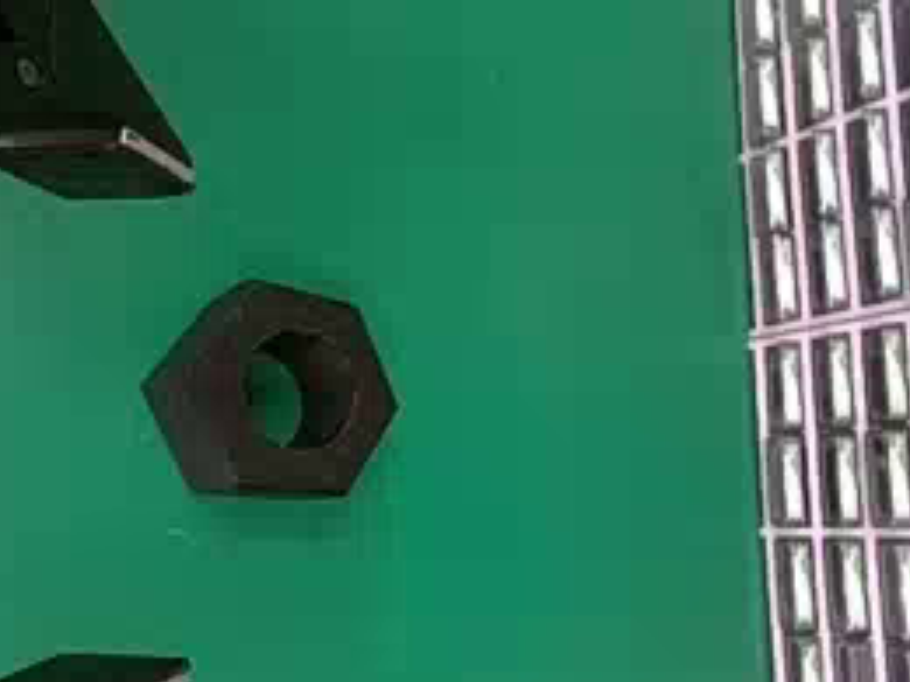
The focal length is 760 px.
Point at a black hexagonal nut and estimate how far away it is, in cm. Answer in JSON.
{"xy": [267, 320], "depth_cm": 30.6}
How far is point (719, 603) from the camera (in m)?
0.59
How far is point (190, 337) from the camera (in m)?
0.30
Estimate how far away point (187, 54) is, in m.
0.34
